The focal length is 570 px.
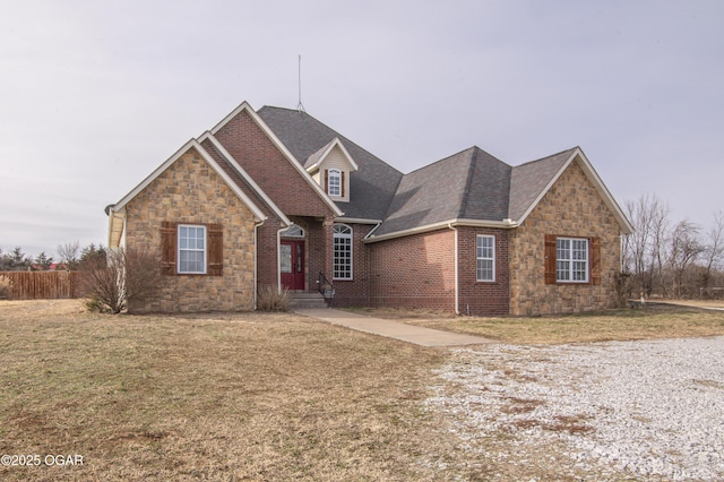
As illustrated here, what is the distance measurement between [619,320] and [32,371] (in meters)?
15.2

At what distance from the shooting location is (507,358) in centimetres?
948

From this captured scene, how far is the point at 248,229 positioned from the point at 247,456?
523 inches

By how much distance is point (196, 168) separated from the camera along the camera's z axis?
663 inches

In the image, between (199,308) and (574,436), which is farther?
(199,308)

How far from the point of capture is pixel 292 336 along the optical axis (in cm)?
1132

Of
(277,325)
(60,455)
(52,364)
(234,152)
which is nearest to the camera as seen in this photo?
(60,455)

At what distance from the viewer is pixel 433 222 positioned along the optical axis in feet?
63.3

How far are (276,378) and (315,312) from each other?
1046cm

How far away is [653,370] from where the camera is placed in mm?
8469

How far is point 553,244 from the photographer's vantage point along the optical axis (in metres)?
19.4

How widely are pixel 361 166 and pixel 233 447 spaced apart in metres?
22.7

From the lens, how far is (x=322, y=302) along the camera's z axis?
67.6ft

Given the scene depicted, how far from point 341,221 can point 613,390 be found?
16.8m

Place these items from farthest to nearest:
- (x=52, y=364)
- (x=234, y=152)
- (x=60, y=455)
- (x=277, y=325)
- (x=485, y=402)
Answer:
1. (x=234, y=152)
2. (x=277, y=325)
3. (x=52, y=364)
4. (x=485, y=402)
5. (x=60, y=455)

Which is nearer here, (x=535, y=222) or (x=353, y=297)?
(x=535, y=222)

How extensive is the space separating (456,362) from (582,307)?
12.7 meters

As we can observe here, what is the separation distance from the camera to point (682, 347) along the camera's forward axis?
1112cm

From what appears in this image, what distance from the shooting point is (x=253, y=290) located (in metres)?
17.4

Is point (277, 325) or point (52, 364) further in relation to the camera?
point (277, 325)

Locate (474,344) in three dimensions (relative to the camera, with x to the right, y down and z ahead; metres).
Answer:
(2.19, 2.01, 11.05)

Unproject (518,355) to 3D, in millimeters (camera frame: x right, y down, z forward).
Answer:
(2682, 1966, 9742)

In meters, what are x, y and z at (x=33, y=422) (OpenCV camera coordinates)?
(-3.05, 1.69, 5.28)
